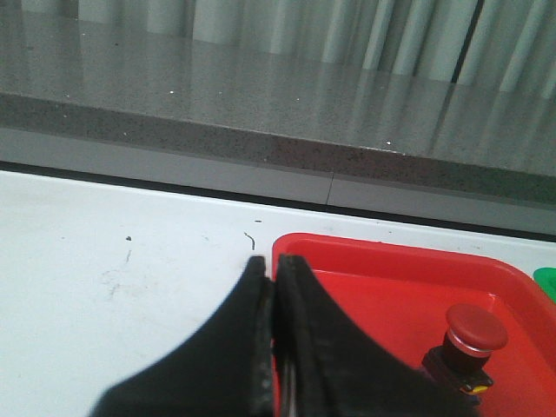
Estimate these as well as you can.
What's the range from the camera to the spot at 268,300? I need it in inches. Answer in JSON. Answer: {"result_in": 4.1}
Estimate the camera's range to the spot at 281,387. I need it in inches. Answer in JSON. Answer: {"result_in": 3.7}
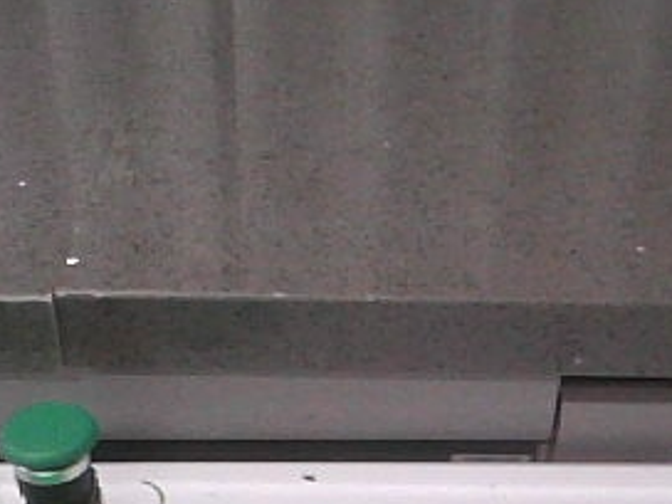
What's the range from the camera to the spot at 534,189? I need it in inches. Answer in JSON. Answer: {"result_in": 24.7}
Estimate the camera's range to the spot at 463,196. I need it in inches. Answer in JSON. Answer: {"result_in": 24.3}
